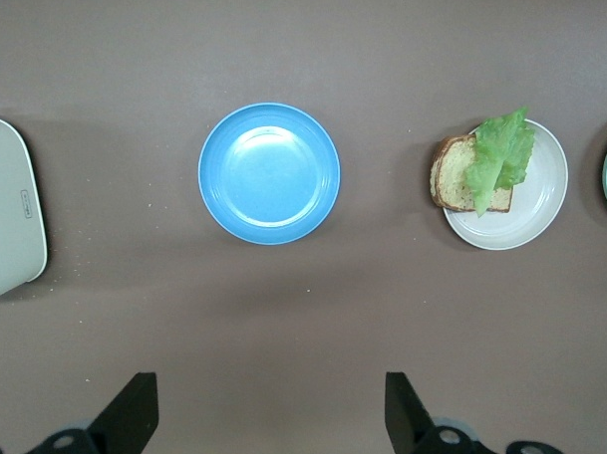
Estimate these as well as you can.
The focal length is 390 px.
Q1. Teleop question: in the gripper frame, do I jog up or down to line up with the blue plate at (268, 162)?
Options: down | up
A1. up

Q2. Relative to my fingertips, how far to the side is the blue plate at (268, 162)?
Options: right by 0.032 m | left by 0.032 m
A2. left by 0.032 m

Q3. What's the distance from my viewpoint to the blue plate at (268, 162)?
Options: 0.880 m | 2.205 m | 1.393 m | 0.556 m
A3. 0.556 m

